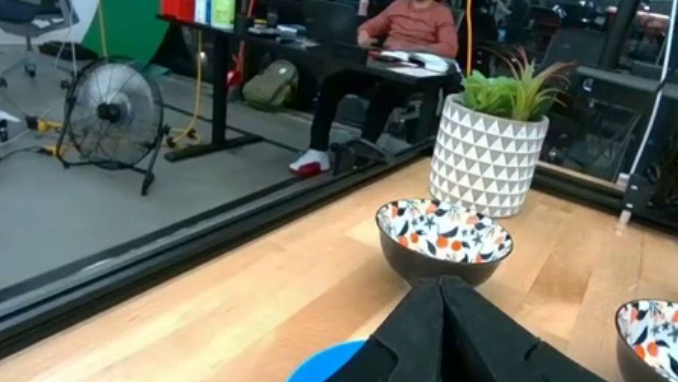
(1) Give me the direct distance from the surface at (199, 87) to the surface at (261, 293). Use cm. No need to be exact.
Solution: Approx. 338 centimeters.
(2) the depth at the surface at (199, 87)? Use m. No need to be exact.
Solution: Approx. 3.56 meters.
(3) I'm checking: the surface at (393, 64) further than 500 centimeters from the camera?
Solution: No.
